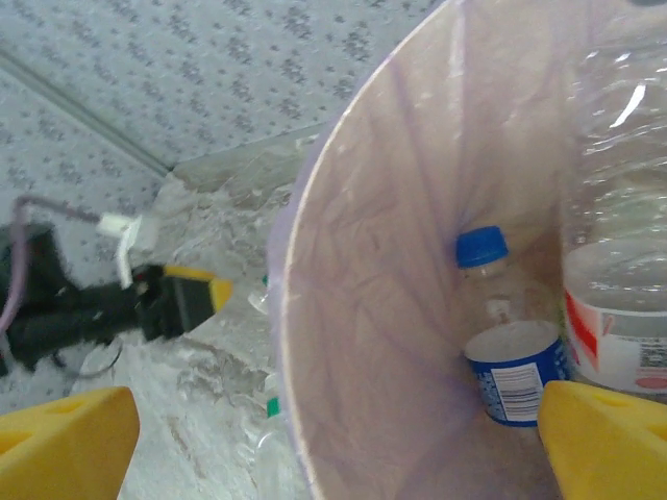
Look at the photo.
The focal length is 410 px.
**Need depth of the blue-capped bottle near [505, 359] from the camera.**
The blue-capped bottle near [505, 359] is at a depth of 22.4 cm.

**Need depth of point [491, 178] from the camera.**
Point [491, 178] is at a depth of 22.9 cm.

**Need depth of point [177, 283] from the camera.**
Point [177, 283] is at a depth of 40.5 cm.

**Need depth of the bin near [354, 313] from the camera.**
The bin near [354, 313] is at a depth of 16.3 cm.

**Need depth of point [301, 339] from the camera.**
Point [301, 339] is at a depth of 13.6 cm.

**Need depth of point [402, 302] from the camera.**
Point [402, 302] is at a depth of 19.5 cm.

